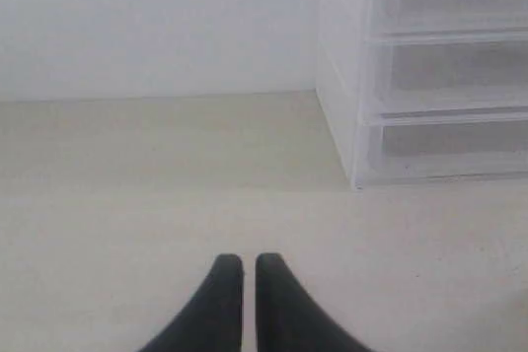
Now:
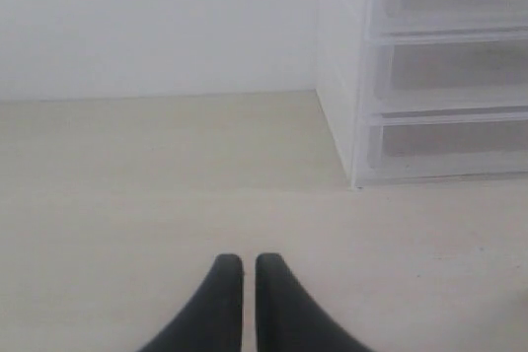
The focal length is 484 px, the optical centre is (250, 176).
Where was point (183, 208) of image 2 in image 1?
[182, 208]
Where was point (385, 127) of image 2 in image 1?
[385, 128]
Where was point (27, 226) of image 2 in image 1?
[27, 226]
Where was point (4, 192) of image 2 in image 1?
[4, 193]
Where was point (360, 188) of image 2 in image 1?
[360, 189]
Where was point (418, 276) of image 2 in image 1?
[418, 277]
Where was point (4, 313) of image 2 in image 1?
[4, 313]
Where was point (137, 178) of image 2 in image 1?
[137, 179]
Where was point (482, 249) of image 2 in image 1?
[482, 250]
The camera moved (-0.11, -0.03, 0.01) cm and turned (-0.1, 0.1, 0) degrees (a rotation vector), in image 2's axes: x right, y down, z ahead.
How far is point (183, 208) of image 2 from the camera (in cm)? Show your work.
Match in image 1: (182, 208)
Lens distortion: small
With the camera's turn undone = (182, 208) rotated by (0.1, -0.1, 0) degrees = (181, 207)
Disparity in x = 181 - 183 = -2 px, too small to triangulate
Depth ~ 45.5 cm
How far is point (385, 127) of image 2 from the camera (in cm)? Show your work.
Match in image 1: (385, 128)
Lens distortion: small
With the camera's turn undone = (385, 128) rotated by (0.1, -0.1, 0) degrees = (384, 127)
Disparity in x = 384 - 385 = -1 px, too small to triangulate
Depth ~ 44.7 cm
